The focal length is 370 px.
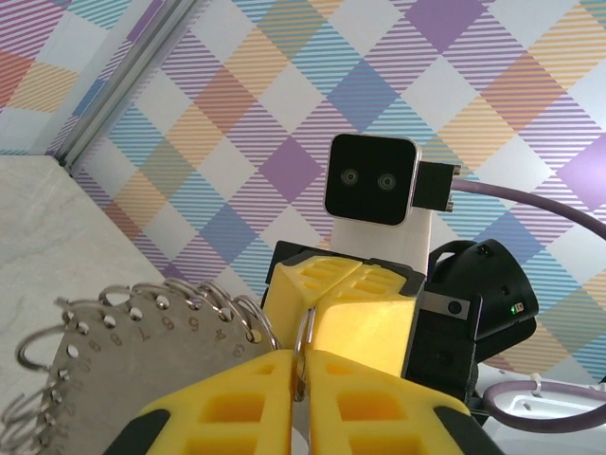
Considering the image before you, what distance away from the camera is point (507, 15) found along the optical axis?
0.57m

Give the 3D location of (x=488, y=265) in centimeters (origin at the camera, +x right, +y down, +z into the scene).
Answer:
(11.7, 2.3, 22.6)

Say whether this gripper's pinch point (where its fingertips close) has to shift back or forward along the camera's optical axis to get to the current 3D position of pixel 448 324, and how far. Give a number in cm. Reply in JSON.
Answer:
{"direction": "forward", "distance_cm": 7.6}

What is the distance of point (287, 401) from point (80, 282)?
0.56 m

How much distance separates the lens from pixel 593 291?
618mm

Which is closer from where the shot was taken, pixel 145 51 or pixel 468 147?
pixel 468 147

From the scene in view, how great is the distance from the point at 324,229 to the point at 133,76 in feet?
1.47

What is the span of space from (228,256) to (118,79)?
15.14 inches

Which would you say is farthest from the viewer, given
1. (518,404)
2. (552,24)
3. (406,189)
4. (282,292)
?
(552,24)

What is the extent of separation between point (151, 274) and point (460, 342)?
1.960 feet

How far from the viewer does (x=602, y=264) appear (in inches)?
23.93

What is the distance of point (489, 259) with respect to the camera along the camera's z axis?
229mm

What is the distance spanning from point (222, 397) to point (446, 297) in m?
0.13

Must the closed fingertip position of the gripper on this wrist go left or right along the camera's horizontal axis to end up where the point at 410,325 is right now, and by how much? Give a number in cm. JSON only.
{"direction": "right", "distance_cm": 3.4}

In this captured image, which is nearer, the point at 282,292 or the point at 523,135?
the point at 282,292

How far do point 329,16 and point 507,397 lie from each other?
600mm

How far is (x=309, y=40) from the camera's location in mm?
632

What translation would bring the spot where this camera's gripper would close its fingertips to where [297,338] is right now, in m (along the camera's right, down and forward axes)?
(-0.001, -0.006, 0.005)

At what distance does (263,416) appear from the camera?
0.203 ft

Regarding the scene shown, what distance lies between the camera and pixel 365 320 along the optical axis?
104 millimetres

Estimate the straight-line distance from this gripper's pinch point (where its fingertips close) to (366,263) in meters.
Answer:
0.08

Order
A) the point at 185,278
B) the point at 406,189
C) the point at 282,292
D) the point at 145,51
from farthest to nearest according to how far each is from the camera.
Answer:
the point at 185,278 → the point at 145,51 → the point at 406,189 → the point at 282,292

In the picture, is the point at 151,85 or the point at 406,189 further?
the point at 151,85

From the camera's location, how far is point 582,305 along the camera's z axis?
625 millimetres

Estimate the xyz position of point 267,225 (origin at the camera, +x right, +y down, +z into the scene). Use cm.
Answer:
(-5.7, -0.7, 70.4)

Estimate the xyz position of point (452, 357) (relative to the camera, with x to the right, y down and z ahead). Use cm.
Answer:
(6.7, 5.6, 16.0)

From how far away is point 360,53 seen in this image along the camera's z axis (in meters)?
0.62
